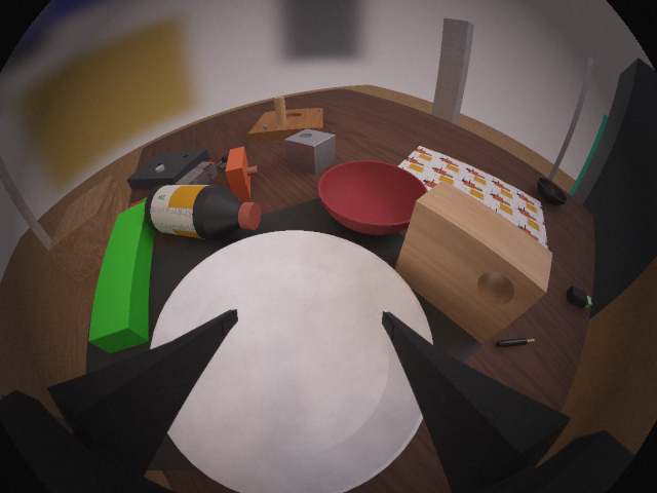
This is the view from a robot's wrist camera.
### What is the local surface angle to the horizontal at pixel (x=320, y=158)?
90°.

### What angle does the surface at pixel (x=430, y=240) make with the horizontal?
90°.

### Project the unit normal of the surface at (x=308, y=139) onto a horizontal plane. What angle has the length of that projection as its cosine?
85°.

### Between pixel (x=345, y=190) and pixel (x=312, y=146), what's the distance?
90mm.

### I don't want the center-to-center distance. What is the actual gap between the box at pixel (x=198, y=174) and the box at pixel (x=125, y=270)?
55mm.

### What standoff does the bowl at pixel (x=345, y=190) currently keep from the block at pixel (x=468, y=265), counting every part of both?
10mm.

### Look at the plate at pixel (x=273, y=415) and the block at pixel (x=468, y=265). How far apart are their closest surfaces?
10mm.

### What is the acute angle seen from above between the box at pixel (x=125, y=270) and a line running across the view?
65°.

